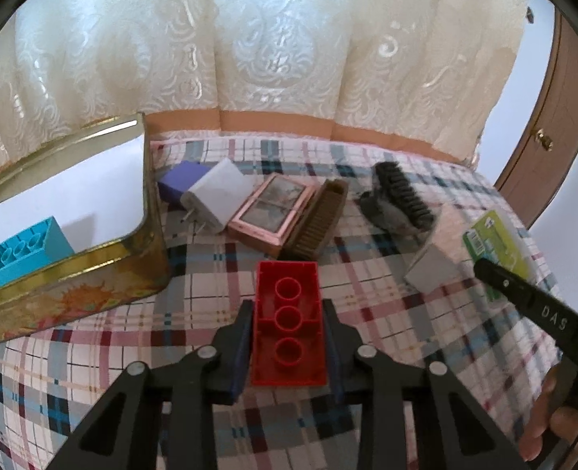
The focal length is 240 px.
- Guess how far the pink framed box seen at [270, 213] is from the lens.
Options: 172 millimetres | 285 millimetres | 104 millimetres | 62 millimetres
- 172 millimetres
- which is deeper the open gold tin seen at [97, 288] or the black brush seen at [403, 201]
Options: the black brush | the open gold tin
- the black brush
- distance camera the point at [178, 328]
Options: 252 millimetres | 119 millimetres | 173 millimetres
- 119 millimetres
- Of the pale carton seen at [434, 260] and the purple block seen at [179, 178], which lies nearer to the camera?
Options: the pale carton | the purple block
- the pale carton
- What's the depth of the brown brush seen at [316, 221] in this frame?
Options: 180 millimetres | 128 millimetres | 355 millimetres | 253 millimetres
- 180 millimetres
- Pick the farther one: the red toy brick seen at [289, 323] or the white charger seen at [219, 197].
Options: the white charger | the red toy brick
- the white charger
